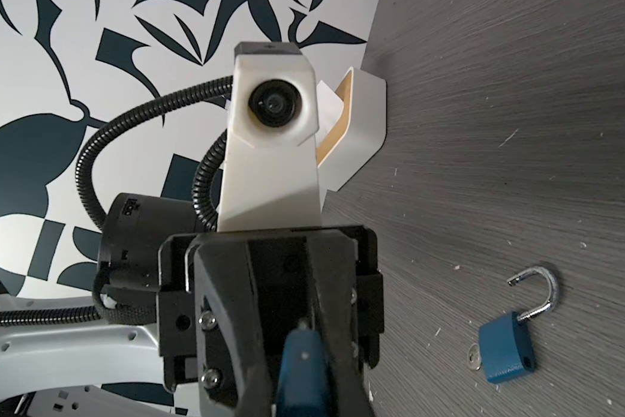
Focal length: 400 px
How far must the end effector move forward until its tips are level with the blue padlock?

12.4 cm

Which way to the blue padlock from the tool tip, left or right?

right

